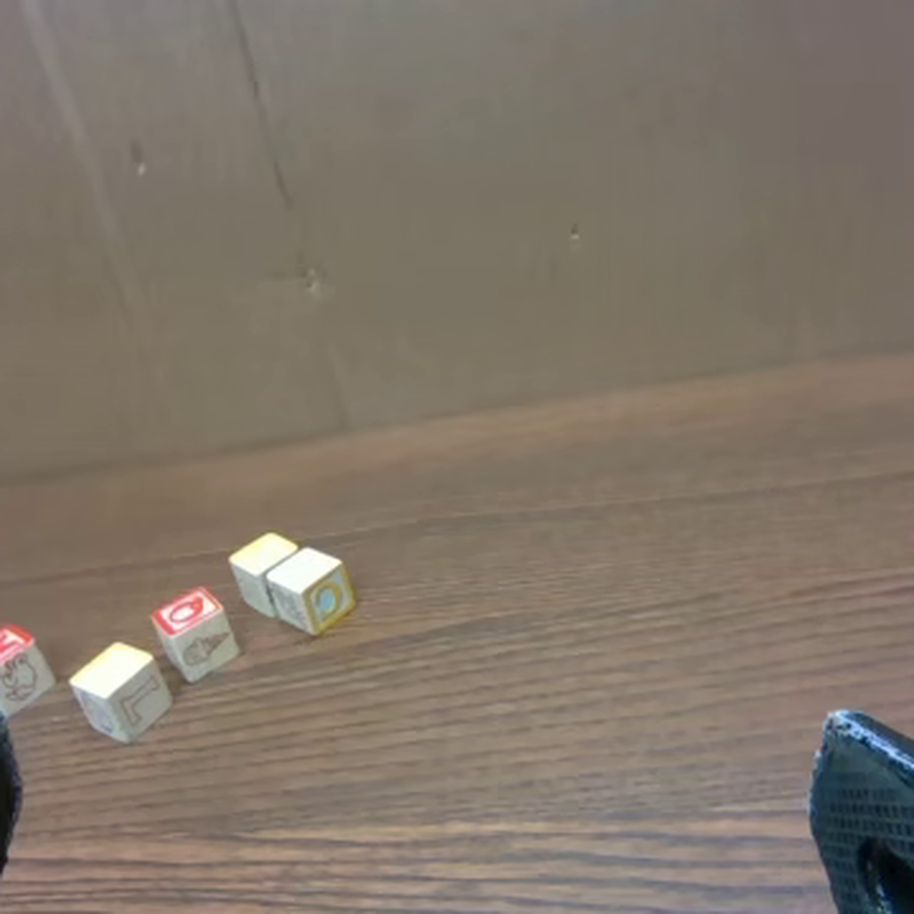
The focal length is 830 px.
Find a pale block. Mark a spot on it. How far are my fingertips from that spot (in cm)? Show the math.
Where the fingertips would meet: at (407, 755), depth: about 9.5 cm
Pale block: at (120, 686), depth: about 37.7 cm
Forward = object depth - fingertip depth = 37.7 - 9.5 = 28.2 cm
Right of the fingertips: about -13.2 cm
Down from the fingertips: about 7.3 cm
Total distance = sqrt(forward^2 + right^2 + down^2) = sqrt(28.2^2 + (-13.2)^2 + 7.3^2) = 32.0 cm
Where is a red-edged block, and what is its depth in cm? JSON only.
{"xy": [6, 658], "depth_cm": 41.8}
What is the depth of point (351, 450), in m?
0.62
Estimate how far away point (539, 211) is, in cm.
56.8
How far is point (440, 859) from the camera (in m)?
0.29
